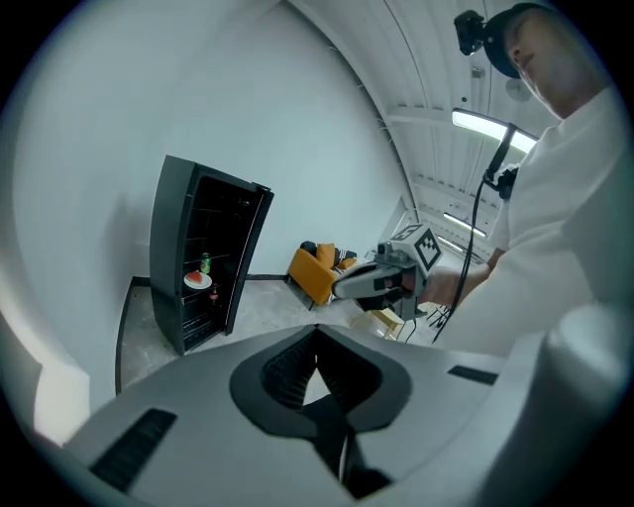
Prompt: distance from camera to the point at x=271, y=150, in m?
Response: 1.09

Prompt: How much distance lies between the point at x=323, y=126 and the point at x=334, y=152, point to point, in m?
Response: 0.31

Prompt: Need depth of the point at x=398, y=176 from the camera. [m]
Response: 2.51

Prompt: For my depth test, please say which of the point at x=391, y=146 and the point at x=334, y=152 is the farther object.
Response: point at x=391, y=146

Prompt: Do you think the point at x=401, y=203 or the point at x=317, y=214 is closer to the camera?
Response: point at x=317, y=214

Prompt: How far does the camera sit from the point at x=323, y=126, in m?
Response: 1.22

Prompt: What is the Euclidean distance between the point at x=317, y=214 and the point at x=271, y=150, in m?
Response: 0.89

